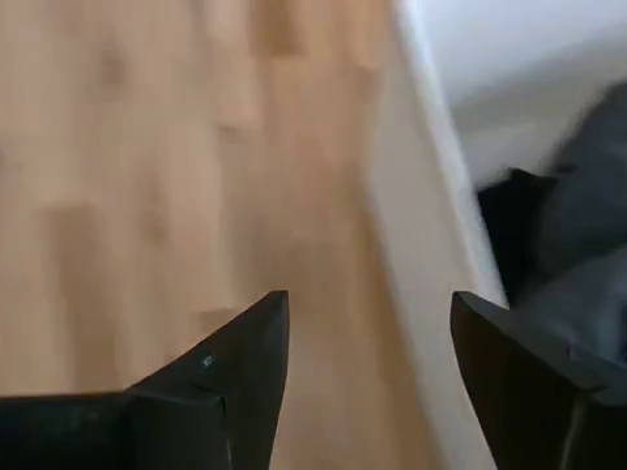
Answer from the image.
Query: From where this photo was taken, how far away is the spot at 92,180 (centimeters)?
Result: About 34.6 centimeters from the camera.
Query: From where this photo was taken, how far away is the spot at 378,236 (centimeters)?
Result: About 35.2 centimeters from the camera.
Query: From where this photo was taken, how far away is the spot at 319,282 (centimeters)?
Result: About 34.8 centimeters from the camera.
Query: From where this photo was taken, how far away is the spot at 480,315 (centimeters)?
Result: About 8.8 centimeters from the camera.
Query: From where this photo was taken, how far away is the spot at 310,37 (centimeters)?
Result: About 36.1 centimeters from the camera.
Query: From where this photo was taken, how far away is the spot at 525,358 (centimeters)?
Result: About 7.1 centimeters from the camera.
